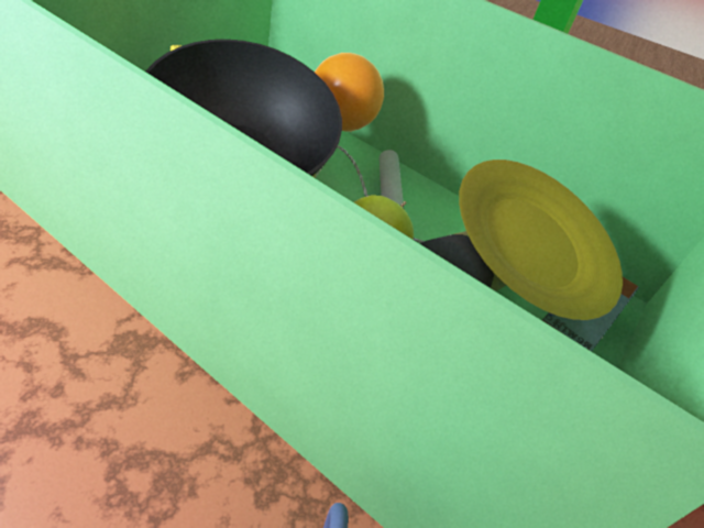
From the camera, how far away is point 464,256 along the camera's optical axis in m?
0.384

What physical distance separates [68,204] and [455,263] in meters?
0.315

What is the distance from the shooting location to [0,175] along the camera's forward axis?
0.499 m

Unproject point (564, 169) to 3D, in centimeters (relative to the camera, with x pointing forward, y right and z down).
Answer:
(57.0, 23.1, -10.2)

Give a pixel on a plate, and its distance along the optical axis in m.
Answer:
(540, 239), 0.449 m

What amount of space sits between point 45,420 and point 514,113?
521mm

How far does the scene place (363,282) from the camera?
0.830 ft

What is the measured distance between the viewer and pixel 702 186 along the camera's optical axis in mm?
498

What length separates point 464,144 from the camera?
630 mm

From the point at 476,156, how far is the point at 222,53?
309 millimetres

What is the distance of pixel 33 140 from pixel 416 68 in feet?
1.347

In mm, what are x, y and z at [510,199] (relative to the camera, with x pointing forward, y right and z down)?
(463, 140, -57)

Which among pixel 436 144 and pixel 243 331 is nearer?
pixel 243 331

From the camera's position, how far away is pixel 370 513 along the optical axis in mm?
357

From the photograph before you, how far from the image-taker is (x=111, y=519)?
32.6 centimetres

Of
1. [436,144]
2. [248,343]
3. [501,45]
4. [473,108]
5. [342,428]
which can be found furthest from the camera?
[436,144]

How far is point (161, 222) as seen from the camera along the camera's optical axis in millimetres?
349

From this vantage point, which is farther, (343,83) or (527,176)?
(343,83)
